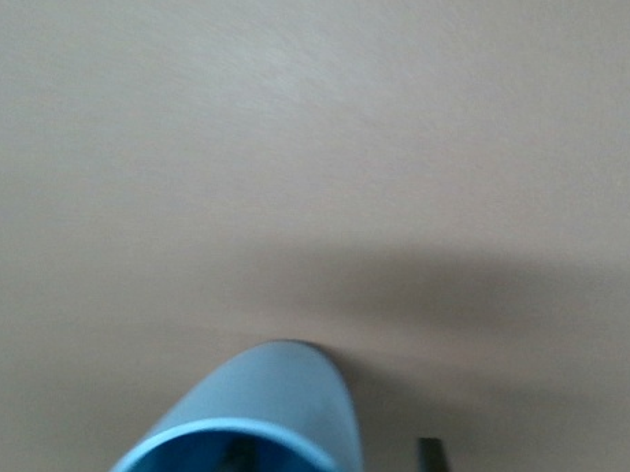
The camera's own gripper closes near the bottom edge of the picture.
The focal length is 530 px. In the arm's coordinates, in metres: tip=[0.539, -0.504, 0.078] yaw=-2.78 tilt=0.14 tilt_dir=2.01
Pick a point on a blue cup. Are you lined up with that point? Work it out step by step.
Blue cup: at (280, 393)
Spot straight below the gripper: (338, 428)
Gap right in the image ≈ -0.018 m
Gap up in the image ≈ 0.017 m
Image right, in the arm's axes = (cos(yaw), sin(yaw)) = (cos(-2.78), sin(-2.78)) = (-0.935, -0.354)
Image up, in the arm's axes = (-sin(yaw), cos(yaw)) = (0.354, -0.935)
Move = gap right * image right + gap up * image up = -0.018 * (-0.935, -0.354) + 0.017 * (0.354, -0.935) = (0.023, -0.010) m
New position = tip + move = (0.539, -0.504) + (0.023, -0.010) = (0.562, -0.514) m
Length of the move = sqrt(0.023^2 + (-0.010)^2) = 0.025 m
Lined up (within 0.02 m)? 0.025 >= 0.02, so no
